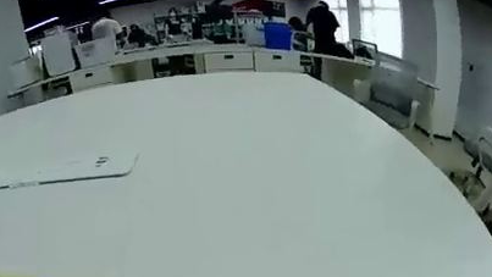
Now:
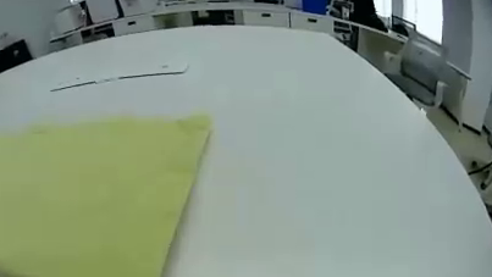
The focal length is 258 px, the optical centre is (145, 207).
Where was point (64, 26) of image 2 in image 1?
[20, 80]
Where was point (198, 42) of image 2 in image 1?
[155, 105]
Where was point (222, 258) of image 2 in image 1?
out of view
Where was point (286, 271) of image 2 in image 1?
out of view
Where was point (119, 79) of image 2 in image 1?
[38, 185]
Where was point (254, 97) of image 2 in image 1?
[251, 239]
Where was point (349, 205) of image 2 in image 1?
out of view
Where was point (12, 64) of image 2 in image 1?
out of view
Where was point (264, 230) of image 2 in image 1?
out of view
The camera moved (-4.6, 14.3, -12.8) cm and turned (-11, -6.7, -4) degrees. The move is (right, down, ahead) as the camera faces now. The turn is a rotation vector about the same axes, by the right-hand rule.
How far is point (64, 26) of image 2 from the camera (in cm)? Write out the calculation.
In image 1: (20, 80)
Lens distortion: too large to triangulate
Depth ~ 201.0 cm
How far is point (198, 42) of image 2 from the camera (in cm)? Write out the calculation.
In image 1: (155, 105)
Lens distortion: too large to triangulate
Depth ~ 56.8 cm
